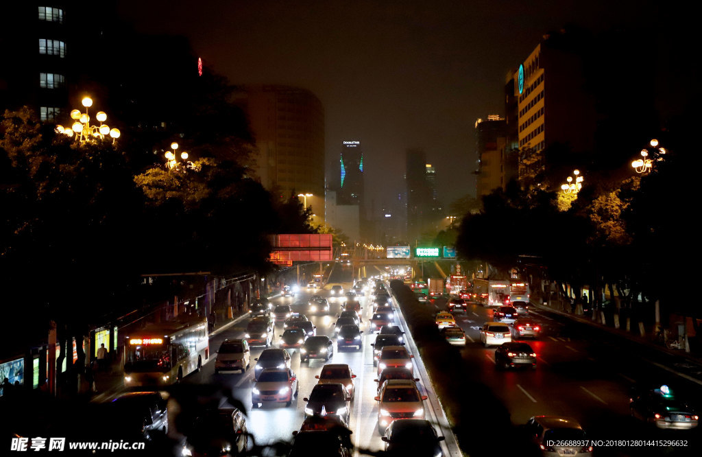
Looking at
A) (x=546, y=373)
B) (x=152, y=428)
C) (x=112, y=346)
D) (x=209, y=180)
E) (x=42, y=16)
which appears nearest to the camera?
(x=152, y=428)

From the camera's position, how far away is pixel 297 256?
218 feet

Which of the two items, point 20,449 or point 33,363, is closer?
point 20,449

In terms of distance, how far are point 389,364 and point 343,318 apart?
16.7m

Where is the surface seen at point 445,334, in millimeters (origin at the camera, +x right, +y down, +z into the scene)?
(5397, 6065, 36094)

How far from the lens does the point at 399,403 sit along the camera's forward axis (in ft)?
57.8

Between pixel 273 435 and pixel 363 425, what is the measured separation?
2.83 metres

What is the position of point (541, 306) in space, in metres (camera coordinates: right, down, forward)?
(21.45, 8.74, 70.81)

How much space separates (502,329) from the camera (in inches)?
1425

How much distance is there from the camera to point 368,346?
37.3 meters

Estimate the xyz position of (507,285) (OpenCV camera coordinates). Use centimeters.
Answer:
(1628, 588, 6550)

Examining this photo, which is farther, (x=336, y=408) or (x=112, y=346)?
(x=112, y=346)

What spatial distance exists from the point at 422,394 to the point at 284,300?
5718 centimetres

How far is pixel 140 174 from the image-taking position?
130 ft

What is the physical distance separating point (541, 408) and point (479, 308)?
49.5 metres

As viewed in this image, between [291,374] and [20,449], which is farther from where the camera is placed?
[291,374]

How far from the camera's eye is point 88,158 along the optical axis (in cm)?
2297

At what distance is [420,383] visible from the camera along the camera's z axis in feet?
81.6

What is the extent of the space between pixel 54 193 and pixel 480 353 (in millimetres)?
22510

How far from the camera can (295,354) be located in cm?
3512

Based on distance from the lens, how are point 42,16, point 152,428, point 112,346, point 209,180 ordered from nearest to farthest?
point 152,428, point 112,346, point 209,180, point 42,16

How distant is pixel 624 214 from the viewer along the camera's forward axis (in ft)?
104

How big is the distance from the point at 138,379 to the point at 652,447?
18236 millimetres
